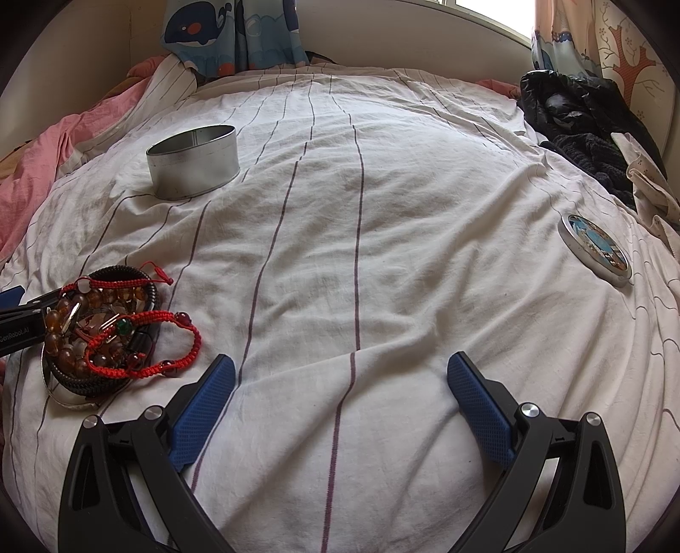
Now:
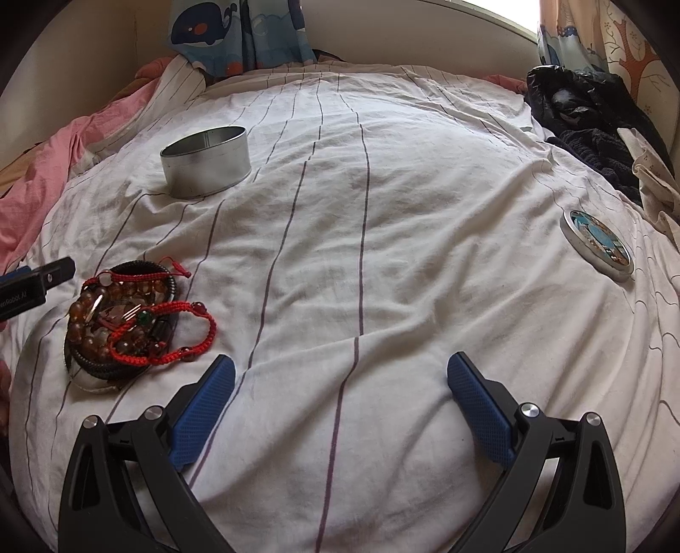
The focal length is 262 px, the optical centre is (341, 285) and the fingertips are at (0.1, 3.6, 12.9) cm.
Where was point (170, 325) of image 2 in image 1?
[151, 337]
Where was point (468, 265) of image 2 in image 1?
[469, 273]
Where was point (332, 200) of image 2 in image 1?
[324, 202]
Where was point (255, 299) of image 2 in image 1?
[242, 309]
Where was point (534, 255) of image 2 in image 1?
[535, 262]
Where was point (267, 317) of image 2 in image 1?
[255, 329]
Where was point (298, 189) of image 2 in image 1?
[288, 190]
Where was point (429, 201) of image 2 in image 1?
[426, 204]
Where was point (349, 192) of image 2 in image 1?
[343, 194]
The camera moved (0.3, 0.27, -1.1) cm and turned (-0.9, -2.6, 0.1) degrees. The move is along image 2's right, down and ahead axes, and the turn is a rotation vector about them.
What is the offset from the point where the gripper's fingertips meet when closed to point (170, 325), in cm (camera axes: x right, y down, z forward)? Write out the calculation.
In image 1: (151, 337)
Lens distortion: too large to triangulate
Estimated depth ≈ 11.6 cm
Right of the camera ≈ -9.0 cm
Down from the camera ≈ 2.1 cm
Offset = (right, down, depth) − fingertips = (-9.0, 2.1, 11.6) − (0.1, 3.6, 12.9) = (-9.1, -1.5, -1.3) cm
Would closing now pinch that exact spot? no
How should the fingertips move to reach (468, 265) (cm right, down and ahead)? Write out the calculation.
In image 1: (469, 273)
Lens distortion: small
With the camera's turn undone = (469, 273) rotated by (0.9, 2.6, -0.1) degrees = (484, 268)
Parallax in x = 484 − 468 = 16 px
Pixels from centre = 484 − 341 = 143 px
Depth = (focal length × move right − pixels from centre × move ahead) / parallax = (262 × 0.3 − 143 × (-1.1)) / 16 = (78.6 − (-157.3)) / 16 = 235.9 / 16 = 14.7 cm
Right of the camera ≈ 7.7 cm
Down from the camera ≈ -1.2 cm
Offset = (right, down, depth) − fingertips = (7.7, -1.2, 14.7) − (0.1, 3.6, 12.9) = (7.6, -4.8, 1.8) cm
Would closing now pinch that exact spot? no
